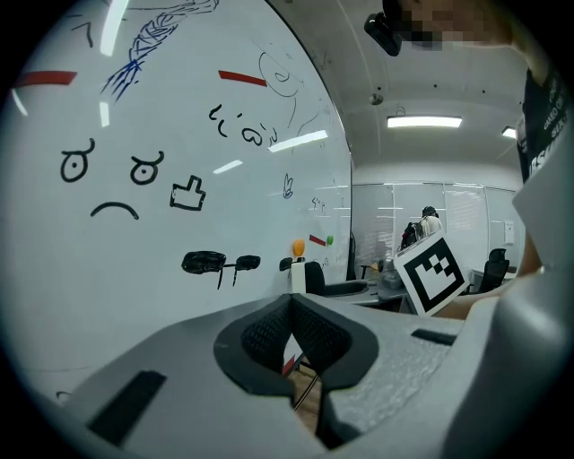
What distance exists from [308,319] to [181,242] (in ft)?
0.34

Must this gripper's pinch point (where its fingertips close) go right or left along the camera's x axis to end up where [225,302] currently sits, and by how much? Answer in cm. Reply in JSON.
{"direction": "left", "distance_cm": 6.6}

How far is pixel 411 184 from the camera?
6.910 ft

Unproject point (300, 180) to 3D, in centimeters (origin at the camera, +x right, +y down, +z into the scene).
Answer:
(2.1, -8.2, 22.1)

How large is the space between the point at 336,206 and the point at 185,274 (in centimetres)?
44.6

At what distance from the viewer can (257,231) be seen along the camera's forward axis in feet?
0.48

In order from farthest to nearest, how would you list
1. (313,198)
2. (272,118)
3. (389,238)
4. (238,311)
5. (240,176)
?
1. (389,238)
2. (313,198)
3. (272,118)
4. (240,176)
5. (238,311)

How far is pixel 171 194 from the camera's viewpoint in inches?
2.91

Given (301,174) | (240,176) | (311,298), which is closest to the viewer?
(311,298)

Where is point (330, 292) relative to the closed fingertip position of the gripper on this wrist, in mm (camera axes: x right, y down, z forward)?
(58, 44, 81)

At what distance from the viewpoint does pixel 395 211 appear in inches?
87.69

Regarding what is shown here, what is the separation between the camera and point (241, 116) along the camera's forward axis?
11.3 centimetres

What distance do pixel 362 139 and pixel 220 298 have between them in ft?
11.38

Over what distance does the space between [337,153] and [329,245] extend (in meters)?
0.35

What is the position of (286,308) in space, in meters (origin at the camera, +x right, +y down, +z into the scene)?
(-0.001, 0.061, 0.095)

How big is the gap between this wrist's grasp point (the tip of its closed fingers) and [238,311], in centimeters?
5.2

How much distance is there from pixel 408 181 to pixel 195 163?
338.0cm

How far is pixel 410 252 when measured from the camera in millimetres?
101

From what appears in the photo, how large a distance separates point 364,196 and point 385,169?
2.535ft

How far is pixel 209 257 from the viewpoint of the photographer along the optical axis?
0.10 metres

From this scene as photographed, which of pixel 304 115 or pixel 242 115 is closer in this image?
pixel 242 115

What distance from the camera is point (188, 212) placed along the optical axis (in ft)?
0.28

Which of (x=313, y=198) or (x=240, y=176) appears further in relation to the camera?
(x=313, y=198)

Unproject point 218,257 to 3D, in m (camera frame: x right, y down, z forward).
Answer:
(-0.059, 0.025, 0.107)

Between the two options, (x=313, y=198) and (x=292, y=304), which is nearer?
(x=292, y=304)

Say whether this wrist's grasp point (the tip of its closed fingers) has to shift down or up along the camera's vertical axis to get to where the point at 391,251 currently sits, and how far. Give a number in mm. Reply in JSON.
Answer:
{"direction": "down", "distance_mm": 372}

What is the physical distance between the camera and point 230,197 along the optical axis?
114 millimetres
